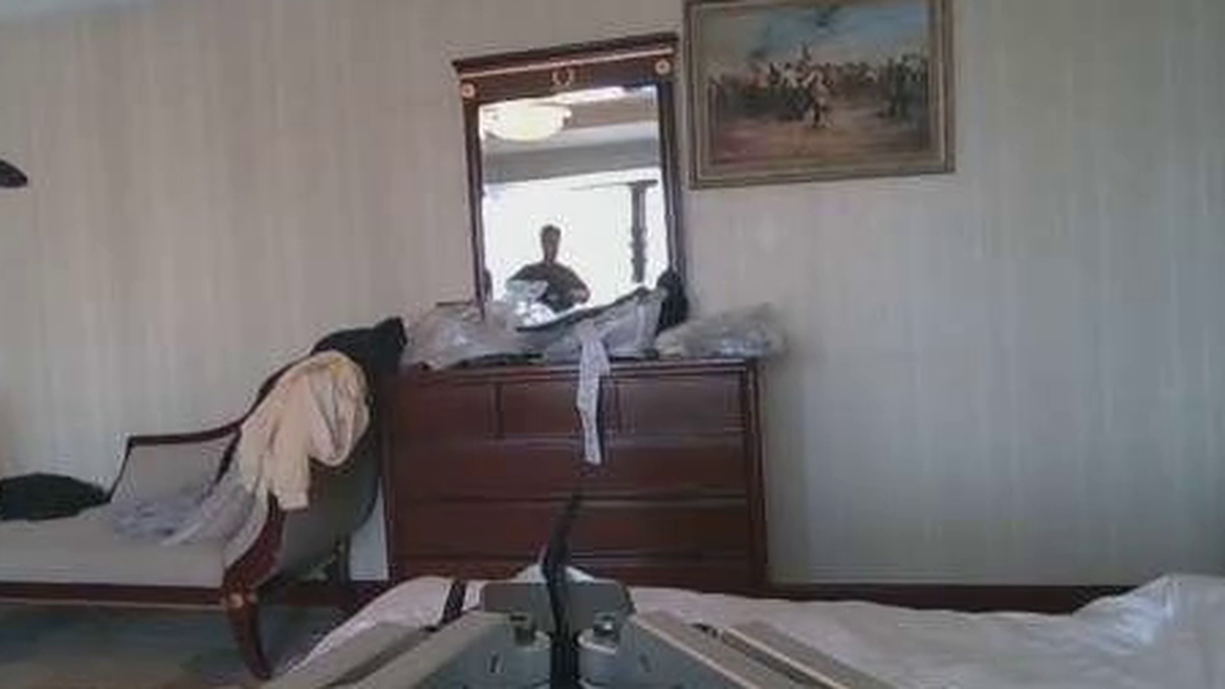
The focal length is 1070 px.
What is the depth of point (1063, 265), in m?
3.243
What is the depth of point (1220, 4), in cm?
307.6
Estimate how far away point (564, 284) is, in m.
3.614
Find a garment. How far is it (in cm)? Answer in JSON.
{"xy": [308, 420], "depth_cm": 309.4}
